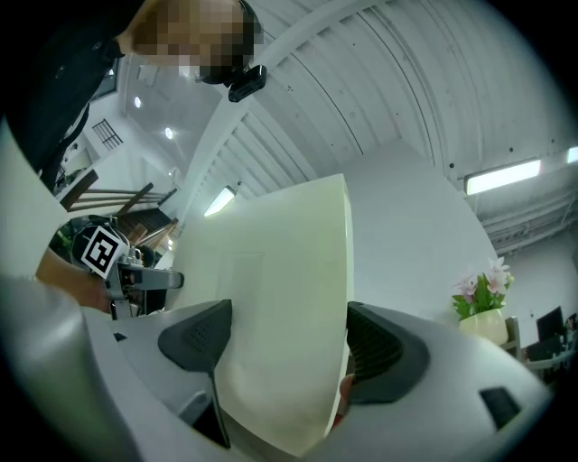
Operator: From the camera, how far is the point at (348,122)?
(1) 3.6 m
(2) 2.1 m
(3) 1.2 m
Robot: (3) 1.2 m
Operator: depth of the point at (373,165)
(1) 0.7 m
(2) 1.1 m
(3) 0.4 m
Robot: (2) 1.1 m
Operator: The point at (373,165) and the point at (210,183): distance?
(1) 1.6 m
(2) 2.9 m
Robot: (2) 2.9 m
